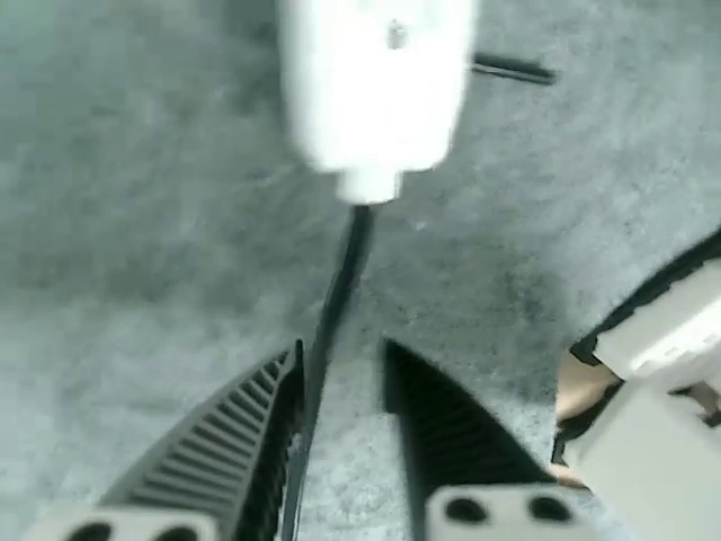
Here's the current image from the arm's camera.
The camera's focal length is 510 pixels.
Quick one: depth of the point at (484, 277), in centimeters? About 15.2 centimeters.
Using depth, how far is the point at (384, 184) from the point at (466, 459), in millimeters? It comes to 66 millimeters.
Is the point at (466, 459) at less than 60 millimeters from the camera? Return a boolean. false
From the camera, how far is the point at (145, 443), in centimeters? About 14.5 centimeters from the camera.
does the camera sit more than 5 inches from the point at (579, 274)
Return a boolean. true
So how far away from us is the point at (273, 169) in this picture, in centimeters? The point at (273, 169) sits about 11.7 centimeters away.
